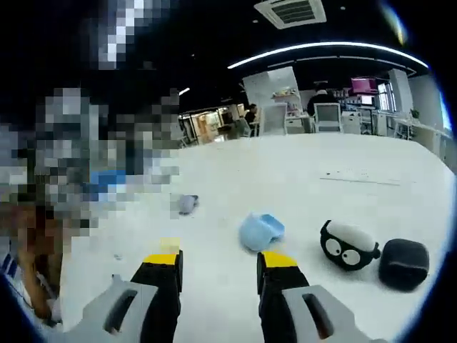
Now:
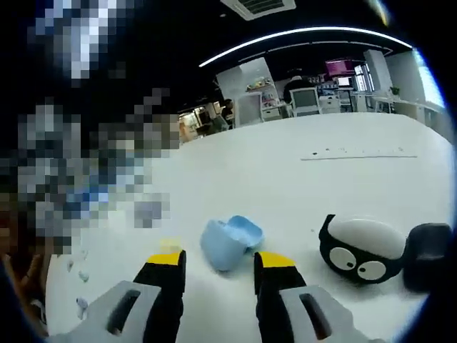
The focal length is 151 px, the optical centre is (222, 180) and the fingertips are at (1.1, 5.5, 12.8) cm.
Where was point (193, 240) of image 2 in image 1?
[224, 229]
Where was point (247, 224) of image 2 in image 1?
[274, 221]
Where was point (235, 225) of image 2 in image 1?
[265, 221]
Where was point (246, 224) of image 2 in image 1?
[273, 221]
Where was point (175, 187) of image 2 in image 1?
[203, 184]
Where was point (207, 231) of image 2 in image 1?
[245, 222]
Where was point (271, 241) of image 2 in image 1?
[289, 235]
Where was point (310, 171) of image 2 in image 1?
[323, 187]
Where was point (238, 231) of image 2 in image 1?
[267, 225]
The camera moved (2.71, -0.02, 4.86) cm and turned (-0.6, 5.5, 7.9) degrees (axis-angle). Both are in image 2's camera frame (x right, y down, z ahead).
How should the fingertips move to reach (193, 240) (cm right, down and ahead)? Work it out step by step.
In image 1: (224, 229)
Lens distortion: too large to triangulate
Depth by eye: about 17.2 cm
Right of the camera: about -3.6 cm
Down from the camera: about 7.3 cm
From the fingertips = (right, down, depth) - fingertips = (-3.6, 7.3, 17.2) - (1.1, 5.5, 12.8) = (-4.7, 1.8, 4.4) cm
Between the fingers? no
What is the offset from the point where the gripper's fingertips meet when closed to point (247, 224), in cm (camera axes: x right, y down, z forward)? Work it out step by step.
In image 1: (274, 221)
Lens distortion: too large to triangulate
Depth by eye: about 13.5 cm
Right of the camera = (x - centre x) * depth / focal length = (247 - 222) * 13.5 / 151 = 2.2 cm
Down from the camera = (y - centre y) * depth / focal length = (224 - 180) * 13.5 / 151 = 3.9 cm
From the fingertips = (right, down, depth) - fingertips = (2.2, 3.9, 13.5) - (1.1, 5.5, 12.8) = (1.1, -1.6, 0.7) cm
Between the fingers? maybe
